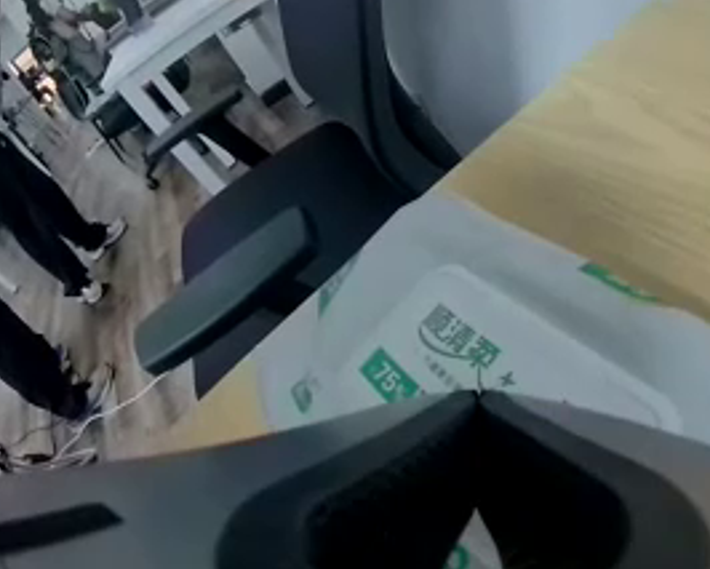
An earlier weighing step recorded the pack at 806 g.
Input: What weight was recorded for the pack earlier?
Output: 806 g
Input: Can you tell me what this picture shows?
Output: A dark gripper is over a white and green pack with Chinese lettering on a wooden table, with an office chair and people's legs in the background.
Input: The pack at pixel (484, 327) is how far from the camera? I need it in millimetres.
Output: 122 millimetres.
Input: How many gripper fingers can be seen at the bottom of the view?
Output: Two
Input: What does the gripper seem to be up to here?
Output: It seems to be reaching for or gripping the white and green pack.
Input: Where along the depth axis is point (527, 81), counting from the camera? I need it in millimetres.
Output: 500 millimetres.
